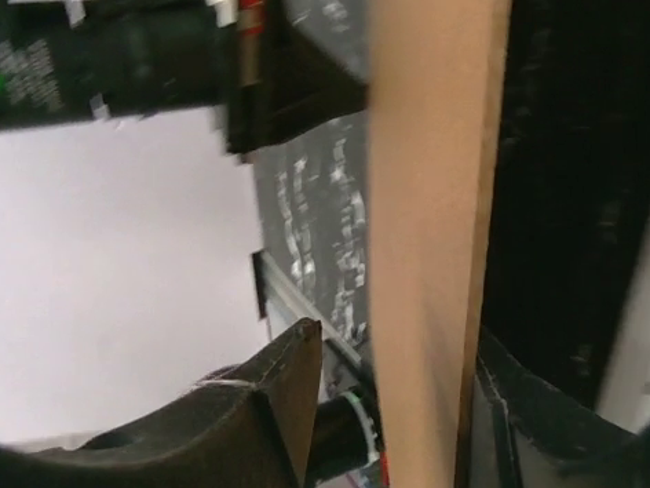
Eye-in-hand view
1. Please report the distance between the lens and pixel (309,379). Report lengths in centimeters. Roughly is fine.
13
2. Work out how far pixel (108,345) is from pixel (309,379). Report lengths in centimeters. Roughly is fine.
65
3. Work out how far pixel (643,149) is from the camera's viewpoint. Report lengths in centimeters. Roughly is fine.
20
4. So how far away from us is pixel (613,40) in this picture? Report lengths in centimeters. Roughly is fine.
20
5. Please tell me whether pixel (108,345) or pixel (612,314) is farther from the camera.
pixel (108,345)
